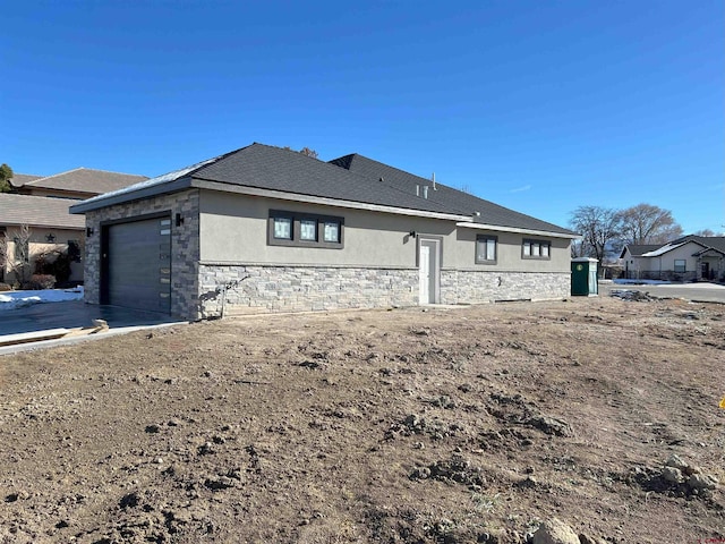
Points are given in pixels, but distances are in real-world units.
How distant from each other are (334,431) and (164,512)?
5.37 feet

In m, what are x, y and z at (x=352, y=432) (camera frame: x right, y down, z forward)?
(-0.09, 1.44, 4.22)

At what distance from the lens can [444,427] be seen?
431 cm

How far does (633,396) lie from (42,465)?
19.5 ft

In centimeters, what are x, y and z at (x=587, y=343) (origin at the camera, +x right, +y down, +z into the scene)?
(407, 130, 851)

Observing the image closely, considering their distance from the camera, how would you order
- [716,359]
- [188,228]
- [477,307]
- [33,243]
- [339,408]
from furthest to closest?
[33,243]
[477,307]
[188,228]
[716,359]
[339,408]

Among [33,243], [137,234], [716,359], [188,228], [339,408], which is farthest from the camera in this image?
[33,243]

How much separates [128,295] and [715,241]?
2426 inches

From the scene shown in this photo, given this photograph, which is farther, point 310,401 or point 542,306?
point 542,306

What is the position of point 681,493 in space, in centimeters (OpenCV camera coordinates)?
(219, 152, 323)

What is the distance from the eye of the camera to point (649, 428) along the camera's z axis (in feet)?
14.8

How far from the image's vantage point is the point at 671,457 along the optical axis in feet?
12.1

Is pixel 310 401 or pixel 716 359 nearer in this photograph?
pixel 310 401

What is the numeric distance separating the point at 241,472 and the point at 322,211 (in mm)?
9373

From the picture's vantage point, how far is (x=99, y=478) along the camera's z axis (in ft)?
11.2

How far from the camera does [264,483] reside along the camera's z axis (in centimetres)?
329

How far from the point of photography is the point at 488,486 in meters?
3.30

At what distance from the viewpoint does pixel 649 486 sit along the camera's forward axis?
131 inches

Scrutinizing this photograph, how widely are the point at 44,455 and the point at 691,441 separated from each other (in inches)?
216

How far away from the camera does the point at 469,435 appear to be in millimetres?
4188

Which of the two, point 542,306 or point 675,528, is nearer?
point 675,528

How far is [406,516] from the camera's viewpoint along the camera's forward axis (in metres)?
2.89

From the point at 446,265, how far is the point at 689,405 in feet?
36.4
